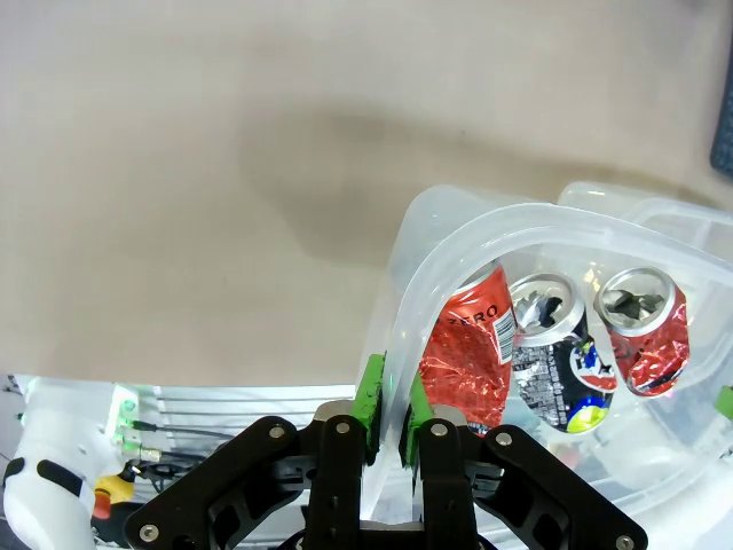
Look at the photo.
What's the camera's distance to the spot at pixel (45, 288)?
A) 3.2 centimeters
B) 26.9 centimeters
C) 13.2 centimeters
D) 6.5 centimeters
B)

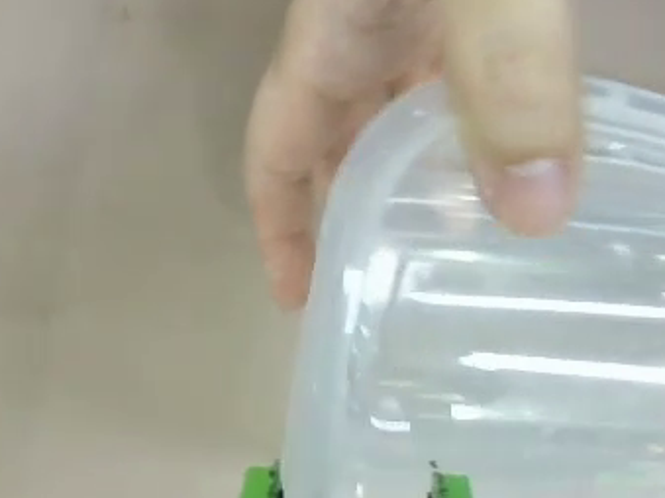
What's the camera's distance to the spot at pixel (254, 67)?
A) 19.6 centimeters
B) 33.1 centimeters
B)

